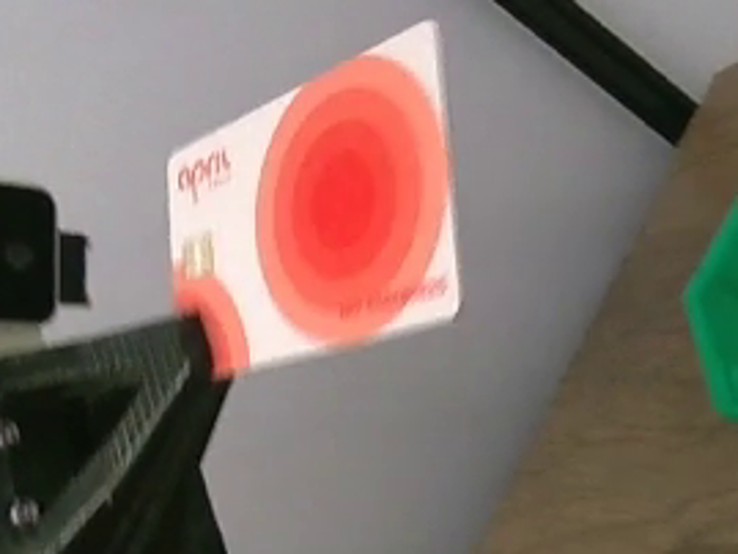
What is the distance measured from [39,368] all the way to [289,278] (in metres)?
0.080

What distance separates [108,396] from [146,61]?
1.823ft

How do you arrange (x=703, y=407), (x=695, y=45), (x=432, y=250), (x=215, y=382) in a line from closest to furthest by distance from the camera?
(x=432, y=250) → (x=215, y=382) → (x=703, y=407) → (x=695, y=45)

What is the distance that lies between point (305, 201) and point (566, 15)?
72.6 cm

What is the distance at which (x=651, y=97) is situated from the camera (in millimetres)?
912

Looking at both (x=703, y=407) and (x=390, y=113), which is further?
(x=703, y=407)

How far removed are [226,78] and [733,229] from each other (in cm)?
40.1

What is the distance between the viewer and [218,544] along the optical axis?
29.3 centimetres

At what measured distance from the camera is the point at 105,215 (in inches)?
29.37

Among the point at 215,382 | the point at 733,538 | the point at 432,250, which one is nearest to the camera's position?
the point at 432,250

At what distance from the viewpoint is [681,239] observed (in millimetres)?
760

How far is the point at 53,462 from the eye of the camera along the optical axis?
0.854 feet

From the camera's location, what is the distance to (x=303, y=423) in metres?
0.775

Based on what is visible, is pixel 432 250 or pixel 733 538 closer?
pixel 432 250

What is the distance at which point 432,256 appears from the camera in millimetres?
187

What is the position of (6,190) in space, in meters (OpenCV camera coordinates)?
(-0.104, -0.025, 0.305)

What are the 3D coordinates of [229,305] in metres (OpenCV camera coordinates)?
(-0.030, 0.006, 0.228)

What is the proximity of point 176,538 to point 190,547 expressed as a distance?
21mm

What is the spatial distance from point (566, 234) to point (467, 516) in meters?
0.245

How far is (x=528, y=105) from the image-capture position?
0.891m

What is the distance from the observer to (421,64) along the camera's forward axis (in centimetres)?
19.4

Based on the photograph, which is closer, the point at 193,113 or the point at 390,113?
the point at 390,113

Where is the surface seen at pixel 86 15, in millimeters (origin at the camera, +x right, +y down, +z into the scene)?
(-200, -184, 764)
